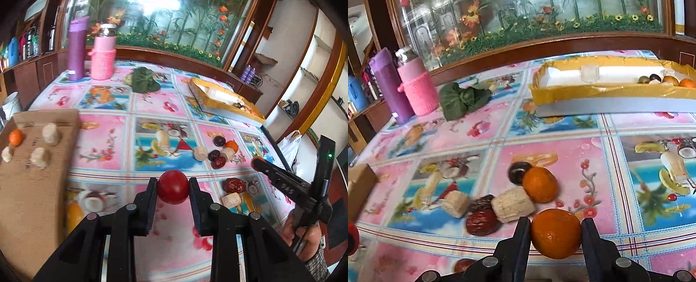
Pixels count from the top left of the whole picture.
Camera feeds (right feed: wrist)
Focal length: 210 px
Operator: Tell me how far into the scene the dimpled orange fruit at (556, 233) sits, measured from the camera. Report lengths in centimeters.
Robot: 10
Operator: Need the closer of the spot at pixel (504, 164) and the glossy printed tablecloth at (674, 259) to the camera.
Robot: glossy printed tablecloth at (674, 259)
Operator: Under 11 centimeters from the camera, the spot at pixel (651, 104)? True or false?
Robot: False.
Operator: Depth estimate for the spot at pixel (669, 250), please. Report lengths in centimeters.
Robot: 11
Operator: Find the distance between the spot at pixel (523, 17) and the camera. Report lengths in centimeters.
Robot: 115
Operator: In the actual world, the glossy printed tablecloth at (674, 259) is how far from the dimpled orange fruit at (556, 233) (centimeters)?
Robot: 10
